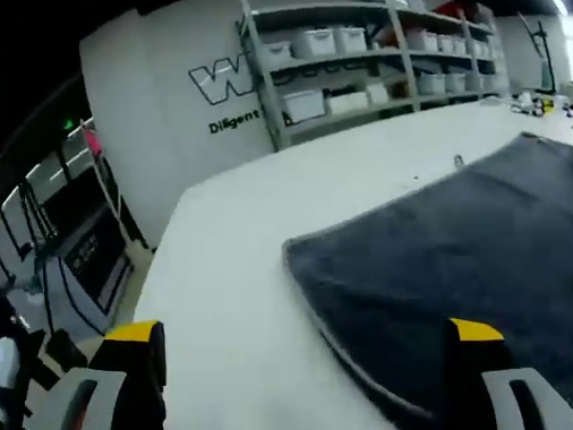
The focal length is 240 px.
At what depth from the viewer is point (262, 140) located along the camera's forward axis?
2493 mm

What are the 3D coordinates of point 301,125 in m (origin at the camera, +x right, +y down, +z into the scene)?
(0.133, -0.829, 2.108)

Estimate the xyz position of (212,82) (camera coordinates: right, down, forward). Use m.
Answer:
(-0.779, -1.364, 2.124)

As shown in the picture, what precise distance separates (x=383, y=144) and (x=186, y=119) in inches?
86.78

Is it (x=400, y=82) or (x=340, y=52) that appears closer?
(x=340, y=52)

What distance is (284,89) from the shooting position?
2.326 metres

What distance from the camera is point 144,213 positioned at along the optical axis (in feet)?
7.955

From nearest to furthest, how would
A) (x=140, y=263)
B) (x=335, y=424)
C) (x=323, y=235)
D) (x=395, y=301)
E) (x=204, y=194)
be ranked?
1. (x=335, y=424)
2. (x=395, y=301)
3. (x=323, y=235)
4. (x=204, y=194)
5. (x=140, y=263)

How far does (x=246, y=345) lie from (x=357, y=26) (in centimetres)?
322.1

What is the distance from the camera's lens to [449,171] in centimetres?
36.1

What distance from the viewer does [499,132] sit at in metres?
0.474

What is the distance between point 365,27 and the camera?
2167 mm

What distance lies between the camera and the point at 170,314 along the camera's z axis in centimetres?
25.3

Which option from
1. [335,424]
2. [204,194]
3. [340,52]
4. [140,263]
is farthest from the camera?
[140,263]

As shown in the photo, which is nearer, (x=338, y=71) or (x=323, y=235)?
(x=323, y=235)

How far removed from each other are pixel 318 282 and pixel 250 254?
4.74 inches

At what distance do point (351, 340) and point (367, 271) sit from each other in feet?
0.264

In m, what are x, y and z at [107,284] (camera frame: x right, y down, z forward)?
(-1.520, 0.569, 1.545)

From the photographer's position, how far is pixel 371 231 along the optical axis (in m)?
0.281

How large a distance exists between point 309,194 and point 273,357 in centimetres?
31.7

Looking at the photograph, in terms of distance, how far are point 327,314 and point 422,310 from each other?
8.2 centimetres

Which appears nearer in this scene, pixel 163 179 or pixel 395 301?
pixel 395 301

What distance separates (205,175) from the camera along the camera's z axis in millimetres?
2480
